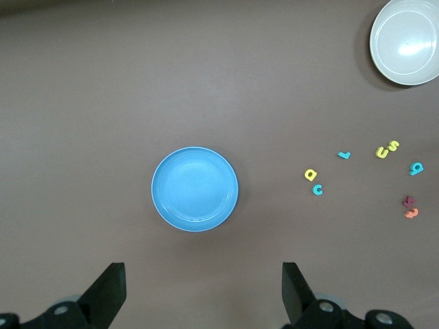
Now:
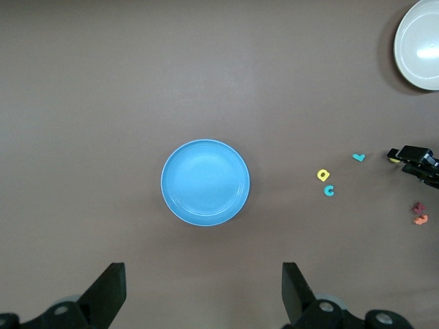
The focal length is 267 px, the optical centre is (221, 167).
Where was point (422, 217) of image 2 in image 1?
[413, 210]
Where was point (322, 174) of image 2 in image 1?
[310, 174]
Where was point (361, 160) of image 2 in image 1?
[347, 157]
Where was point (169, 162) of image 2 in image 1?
[158, 170]
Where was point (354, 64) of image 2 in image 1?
[332, 64]
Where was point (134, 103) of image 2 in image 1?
[121, 116]
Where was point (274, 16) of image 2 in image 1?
[251, 24]
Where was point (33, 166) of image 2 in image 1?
[29, 182]
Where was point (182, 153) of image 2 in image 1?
[171, 161]
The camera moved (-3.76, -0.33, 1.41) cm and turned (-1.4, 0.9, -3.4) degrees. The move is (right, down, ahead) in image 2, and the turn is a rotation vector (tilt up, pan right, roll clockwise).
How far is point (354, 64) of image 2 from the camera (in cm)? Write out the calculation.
Match in image 1: (332, 64)
Lens distortion: small
Corrected for the turn = (332, 64) rotated by (1.4, -0.9, 3.4) degrees = (334, 64)
Parallax in x = 334 - 354 = -20 px
Pixels from centre = 334 - 221 = 113 px
Depth = (focal length · move right - pixels from centre · move ahead) / parallax = (267 · (-3.76) - 113 · 1.41) / (-20) = (-1003.92 - 159.33) / (-20) = -1163.25 / (-20) = 58.2 cm
